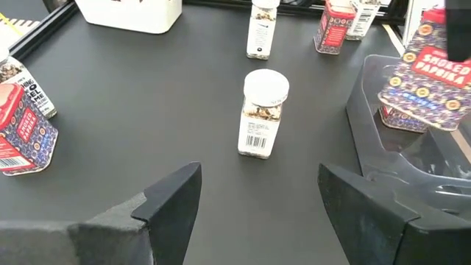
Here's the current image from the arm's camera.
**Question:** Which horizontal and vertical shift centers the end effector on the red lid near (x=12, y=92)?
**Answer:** Left 24.4cm; up 1.3cm.

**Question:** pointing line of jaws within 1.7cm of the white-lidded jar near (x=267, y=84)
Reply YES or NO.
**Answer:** NO.

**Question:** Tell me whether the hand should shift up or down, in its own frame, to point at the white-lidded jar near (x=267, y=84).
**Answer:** Up.

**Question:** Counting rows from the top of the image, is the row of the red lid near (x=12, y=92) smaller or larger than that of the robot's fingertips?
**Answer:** Smaller.

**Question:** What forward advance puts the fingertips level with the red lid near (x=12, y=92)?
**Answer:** Roughly 14.8cm.

